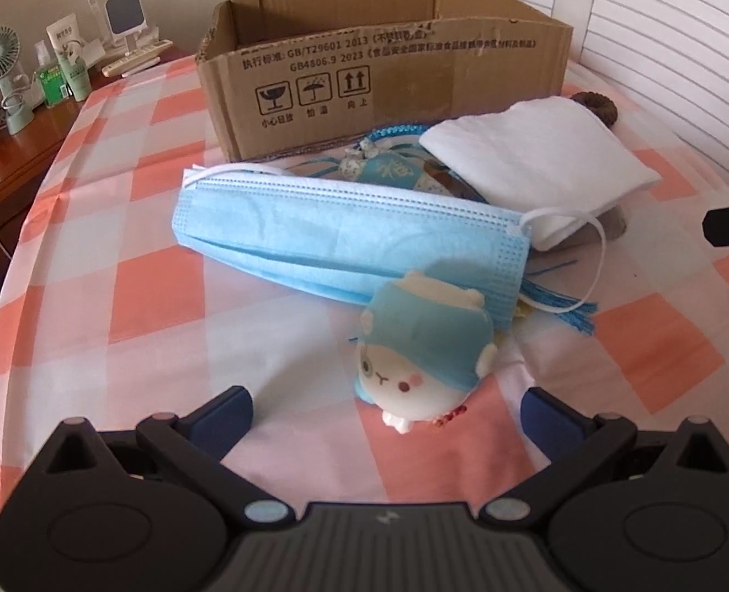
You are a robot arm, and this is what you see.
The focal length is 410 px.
Give me the depth of the surface at (506, 439). Tell me briefly.
The surface at (506, 439) sits about 0.141 m away.
What's the depth of the surface at (149, 264) in this frame? Tell me briefly.
0.206 m.
what depth is the surface at (102, 444) at
Tell me briefly.
Roughly 0.071 m from the viewpoint.
is the surface at (549, 361) more distant from the lens than the surface at (574, 134)
(yes/no)
No.
